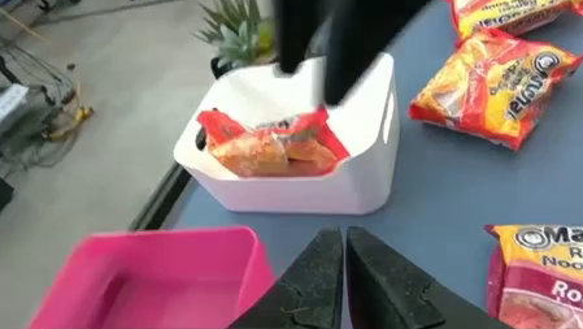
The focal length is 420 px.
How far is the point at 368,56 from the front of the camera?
0.551 feet

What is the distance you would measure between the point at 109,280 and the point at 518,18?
482 mm

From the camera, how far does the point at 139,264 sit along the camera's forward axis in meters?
0.39

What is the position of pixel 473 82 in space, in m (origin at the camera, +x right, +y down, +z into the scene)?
(0.167, -0.075, 0.380)

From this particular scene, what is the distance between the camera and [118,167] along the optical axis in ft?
7.17

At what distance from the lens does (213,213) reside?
1.444ft

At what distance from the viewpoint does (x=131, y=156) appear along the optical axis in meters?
2.21

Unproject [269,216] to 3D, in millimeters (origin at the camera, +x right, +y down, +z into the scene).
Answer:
(-21, 51, 409)

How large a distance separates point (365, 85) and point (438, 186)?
0.406 feet

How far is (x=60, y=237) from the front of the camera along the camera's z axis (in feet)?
6.40

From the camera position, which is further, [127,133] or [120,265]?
[127,133]

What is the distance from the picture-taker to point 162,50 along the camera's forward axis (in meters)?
2.99

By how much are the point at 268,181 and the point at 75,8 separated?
500.5cm

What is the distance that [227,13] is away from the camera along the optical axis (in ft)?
1.71

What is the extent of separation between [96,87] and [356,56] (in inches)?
123.70

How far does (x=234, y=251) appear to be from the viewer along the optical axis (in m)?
0.34

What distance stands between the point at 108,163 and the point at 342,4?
230.3cm

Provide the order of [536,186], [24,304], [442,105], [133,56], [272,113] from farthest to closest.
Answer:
1. [133,56]
2. [24,304]
3. [272,113]
4. [442,105]
5. [536,186]

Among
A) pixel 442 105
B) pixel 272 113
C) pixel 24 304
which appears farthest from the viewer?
pixel 24 304

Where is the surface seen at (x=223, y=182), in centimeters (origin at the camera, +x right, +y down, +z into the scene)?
(-6.1, 1.7, 38.6)

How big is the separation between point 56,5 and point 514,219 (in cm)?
547.1

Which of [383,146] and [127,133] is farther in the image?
[127,133]

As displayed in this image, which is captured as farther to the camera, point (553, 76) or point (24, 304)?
point (24, 304)
